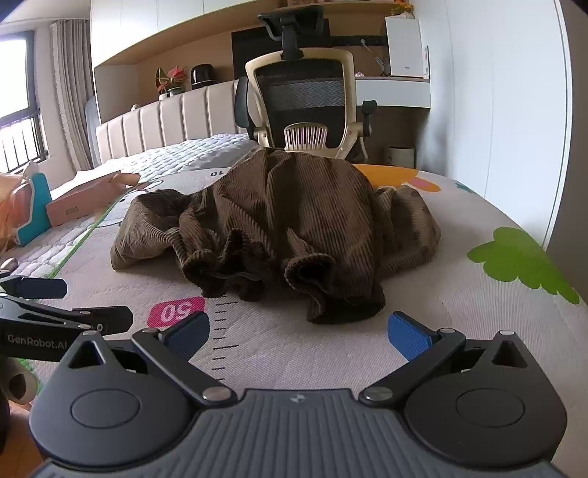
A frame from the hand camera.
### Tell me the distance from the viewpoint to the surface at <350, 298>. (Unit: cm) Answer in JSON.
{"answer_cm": 19.7}

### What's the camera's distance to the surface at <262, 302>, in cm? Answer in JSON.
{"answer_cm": 22.9}

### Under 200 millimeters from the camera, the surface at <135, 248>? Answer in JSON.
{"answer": false}

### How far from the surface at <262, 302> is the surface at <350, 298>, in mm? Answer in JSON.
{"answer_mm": 76}

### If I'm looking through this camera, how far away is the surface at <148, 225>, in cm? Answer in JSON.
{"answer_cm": 25.3}

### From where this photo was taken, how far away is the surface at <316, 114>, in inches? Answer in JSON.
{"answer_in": 45.2}

